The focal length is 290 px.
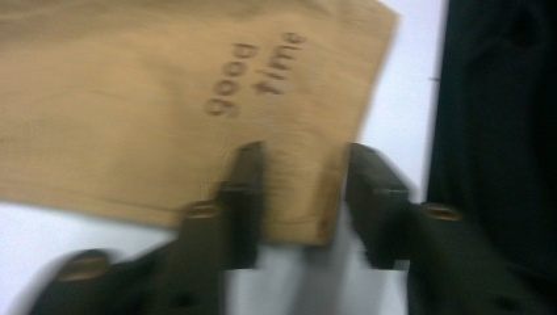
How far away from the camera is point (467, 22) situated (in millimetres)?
154

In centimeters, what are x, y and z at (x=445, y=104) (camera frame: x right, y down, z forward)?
(7.9, -2.5, 13.4)

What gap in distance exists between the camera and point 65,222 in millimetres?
100

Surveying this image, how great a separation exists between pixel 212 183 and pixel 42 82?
0.243ft

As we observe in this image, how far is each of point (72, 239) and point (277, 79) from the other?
9.3 centimetres

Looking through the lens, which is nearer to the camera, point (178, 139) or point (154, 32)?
point (178, 139)

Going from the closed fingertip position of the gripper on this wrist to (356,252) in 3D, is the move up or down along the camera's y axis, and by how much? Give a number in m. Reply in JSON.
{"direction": "down", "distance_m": 0.027}

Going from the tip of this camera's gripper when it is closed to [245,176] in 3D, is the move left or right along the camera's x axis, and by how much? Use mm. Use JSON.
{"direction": "left", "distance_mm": 19}

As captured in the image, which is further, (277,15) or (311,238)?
(277,15)

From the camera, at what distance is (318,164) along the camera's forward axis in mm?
97

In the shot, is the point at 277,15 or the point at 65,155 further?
the point at 277,15

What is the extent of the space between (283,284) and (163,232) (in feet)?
0.14

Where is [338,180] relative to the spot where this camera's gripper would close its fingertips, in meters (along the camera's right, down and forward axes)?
(0.010, 0.000, -0.017)

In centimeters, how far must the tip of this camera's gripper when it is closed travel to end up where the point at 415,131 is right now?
5.4

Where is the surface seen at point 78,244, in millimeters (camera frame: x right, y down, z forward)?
(-70, 30, 98)

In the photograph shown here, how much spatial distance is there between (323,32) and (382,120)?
47 mm

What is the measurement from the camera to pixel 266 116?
10.3 centimetres

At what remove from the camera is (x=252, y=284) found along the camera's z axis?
9.7 centimetres

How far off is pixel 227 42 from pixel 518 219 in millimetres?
143

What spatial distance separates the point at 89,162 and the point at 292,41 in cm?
8.9

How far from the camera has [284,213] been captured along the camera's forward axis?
9.1 cm

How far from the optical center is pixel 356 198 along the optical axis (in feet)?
0.28

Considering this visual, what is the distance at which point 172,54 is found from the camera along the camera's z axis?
115mm

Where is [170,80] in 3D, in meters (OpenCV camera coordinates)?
(-0.041, -0.029, 0.107)

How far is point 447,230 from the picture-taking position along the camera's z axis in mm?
61
